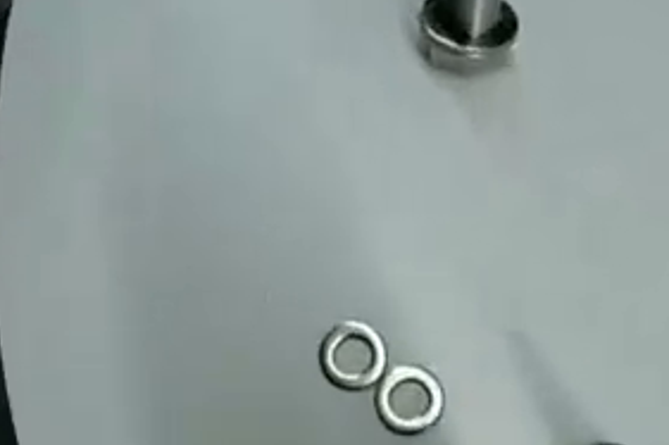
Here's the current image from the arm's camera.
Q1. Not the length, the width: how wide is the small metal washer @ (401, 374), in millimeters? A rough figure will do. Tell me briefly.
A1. Approximately 19 mm.

